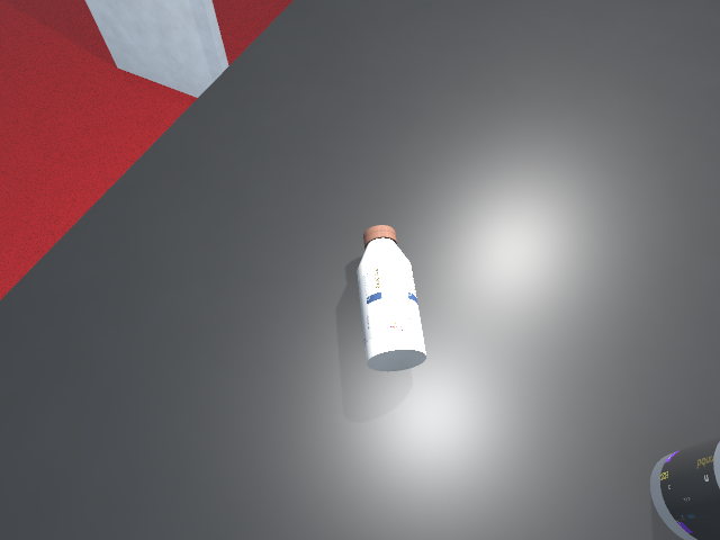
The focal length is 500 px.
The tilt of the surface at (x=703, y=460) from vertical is 0°.
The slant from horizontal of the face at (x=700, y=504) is 90°.
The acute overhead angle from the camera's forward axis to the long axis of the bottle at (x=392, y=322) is 5°.
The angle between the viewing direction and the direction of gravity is 31°.
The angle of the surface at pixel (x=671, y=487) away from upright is 0°.
